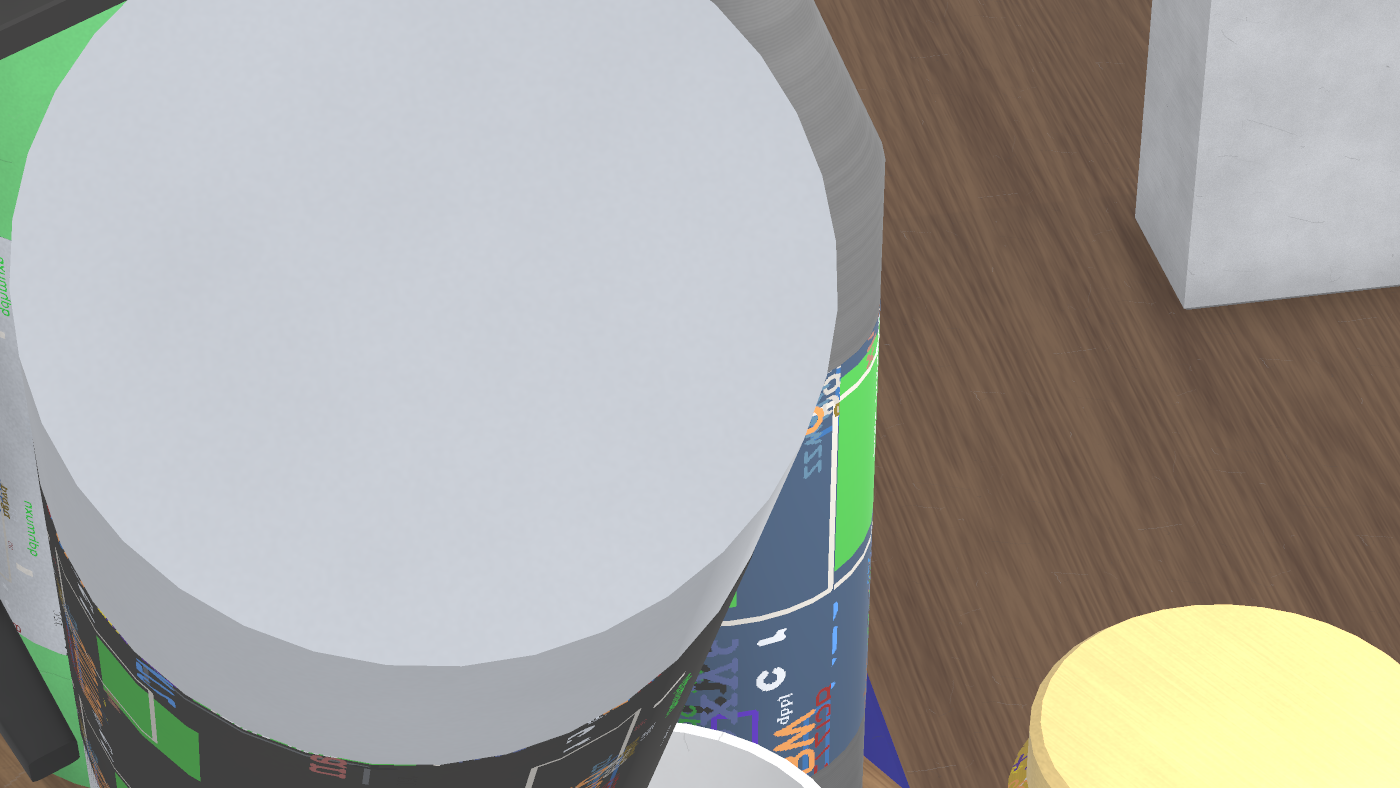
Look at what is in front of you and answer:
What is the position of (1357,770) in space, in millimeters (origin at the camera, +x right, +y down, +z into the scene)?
(121, 69, 733)

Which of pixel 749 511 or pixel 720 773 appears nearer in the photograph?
pixel 749 511

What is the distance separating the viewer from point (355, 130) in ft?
1.211

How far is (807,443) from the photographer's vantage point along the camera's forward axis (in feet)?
2.765

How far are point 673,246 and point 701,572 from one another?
31 mm

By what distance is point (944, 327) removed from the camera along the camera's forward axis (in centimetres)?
233.6

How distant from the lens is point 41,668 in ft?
3.085

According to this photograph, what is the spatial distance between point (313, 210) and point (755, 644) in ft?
1.668

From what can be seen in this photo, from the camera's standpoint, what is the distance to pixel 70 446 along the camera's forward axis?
357 millimetres

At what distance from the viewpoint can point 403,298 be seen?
1.196ft

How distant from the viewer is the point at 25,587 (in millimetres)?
928

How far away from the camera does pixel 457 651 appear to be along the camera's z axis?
35.5 cm

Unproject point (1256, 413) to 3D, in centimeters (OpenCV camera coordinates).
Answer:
(31.6, 1.1, 226.6)

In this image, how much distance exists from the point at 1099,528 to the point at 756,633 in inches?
52.26

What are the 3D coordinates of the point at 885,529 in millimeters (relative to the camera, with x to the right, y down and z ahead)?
(101, 74, 2175)

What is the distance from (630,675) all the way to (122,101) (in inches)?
2.89

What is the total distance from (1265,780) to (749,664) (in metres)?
0.168

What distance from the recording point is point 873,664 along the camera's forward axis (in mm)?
2080

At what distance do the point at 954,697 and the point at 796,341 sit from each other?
1703mm
